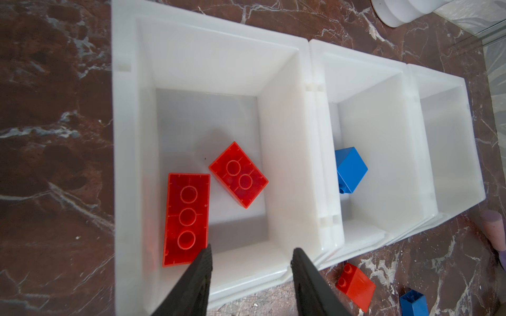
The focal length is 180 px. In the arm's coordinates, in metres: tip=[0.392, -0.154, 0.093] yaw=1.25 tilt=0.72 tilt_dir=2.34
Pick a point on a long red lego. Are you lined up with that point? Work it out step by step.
Long red lego: pixel (187, 218)
Where the gripper would land if lowered straight down: (218, 228)
Gap right in the picture ≈ -0.029 m
Gap up in the picture ≈ 0.012 m
Picture right, in the arm's axes = (cos(yaw), sin(yaw)) = (cos(1.25), sin(1.25)) = (0.315, 0.949)
Picture up, in the arm's axes = (-sin(yaw), cos(yaw)) = (-0.949, 0.315)
Move = gap right * picture right + gap up * picture up = -0.029 * (0.315, 0.949) + 0.012 * (-0.949, 0.315) = (-0.021, -0.024) m
Goal = tip + move = (0.392, -0.154) + (-0.021, -0.024) = (0.371, -0.178) m
Length of the move = sqrt((-0.021)^2 + (-0.024)^2) = 0.032 m
Lined up (within 0.02 m)? 0.032 >= 0.02, so no
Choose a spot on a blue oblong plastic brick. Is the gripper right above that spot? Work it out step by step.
Blue oblong plastic brick: pixel (413, 301)
Where the gripper would land if lowered straight down: (218, 228)
Gap right in the picture ≈ 0.269 m
Gap up in the picture ≈ -0.110 m
Picture right, in the arm's axes = (cos(yaw), sin(yaw)) = (cos(1.25), sin(1.25)) = (0.315, 0.949)
Picture up, in the arm's axes = (-sin(yaw), cos(yaw)) = (-0.949, 0.315)
Move = gap right * picture right + gap up * picture up = 0.269 * (0.315, 0.949) + (-0.110) * (-0.949, 0.315) = (0.189, 0.221) m
Goal = tip + move = (0.392, -0.154) + (0.189, 0.221) = (0.581, 0.067) m
Length of the move = sqrt(0.189^2 + 0.221^2) = 0.291 m
Lined up (within 0.02 m)? 0.291 >= 0.02, so no
